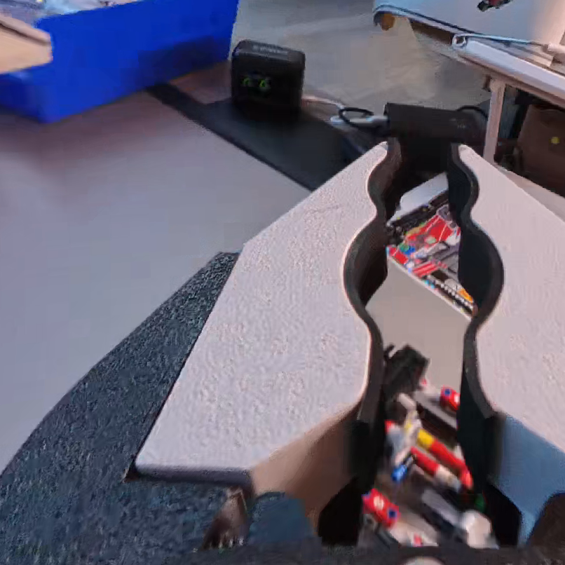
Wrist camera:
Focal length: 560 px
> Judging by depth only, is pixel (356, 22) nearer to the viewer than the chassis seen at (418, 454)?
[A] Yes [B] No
[B]
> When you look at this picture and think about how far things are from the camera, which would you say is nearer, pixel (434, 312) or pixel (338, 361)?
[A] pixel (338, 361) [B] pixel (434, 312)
[A]
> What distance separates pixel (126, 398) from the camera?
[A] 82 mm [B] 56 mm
[A]
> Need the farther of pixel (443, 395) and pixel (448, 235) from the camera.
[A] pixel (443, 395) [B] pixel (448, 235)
[B]
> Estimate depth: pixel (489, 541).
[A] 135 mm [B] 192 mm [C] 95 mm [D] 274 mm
[D]
